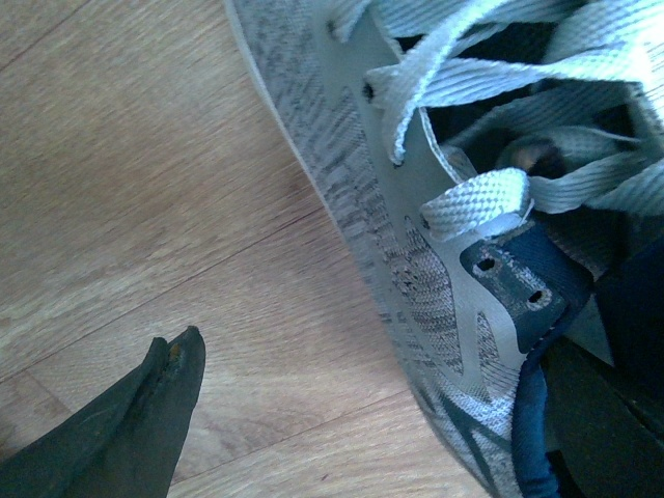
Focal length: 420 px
From where the camera stands, is the surface at (474, 228) or the surface at (98, 201) closer? Answer: The surface at (474, 228).
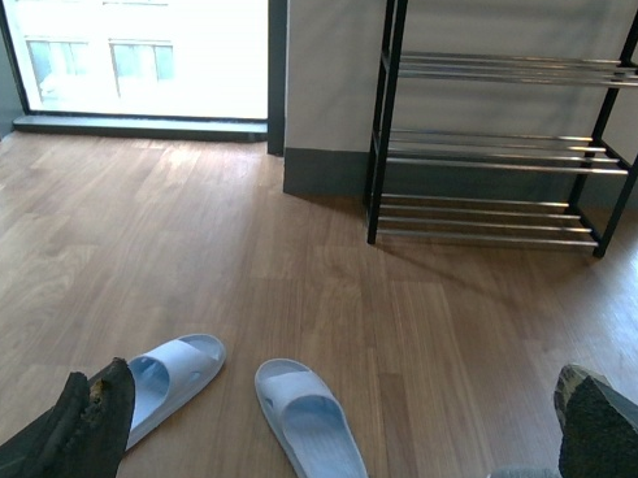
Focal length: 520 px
From where the camera stands, is the surface at (164, 151) or the surface at (55, 281) closer? Answer: The surface at (55, 281).
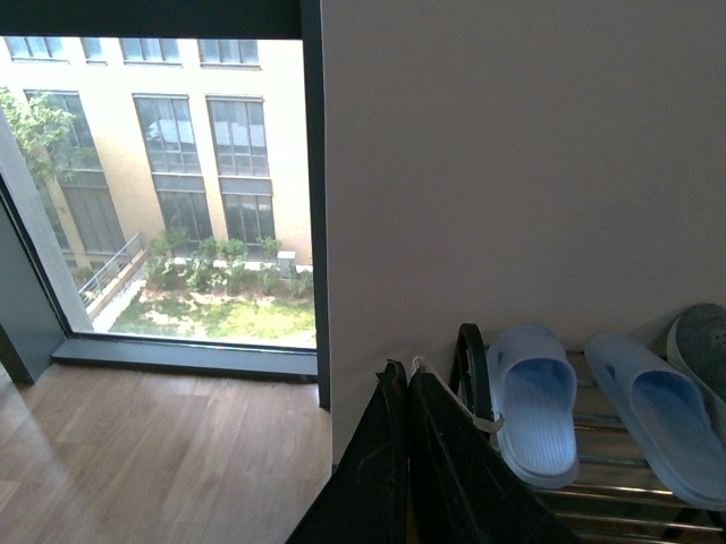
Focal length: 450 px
From where the camera stands, is the surface at (115, 517) or the surface at (504, 20) closer? Answer: The surface at (504, 20).
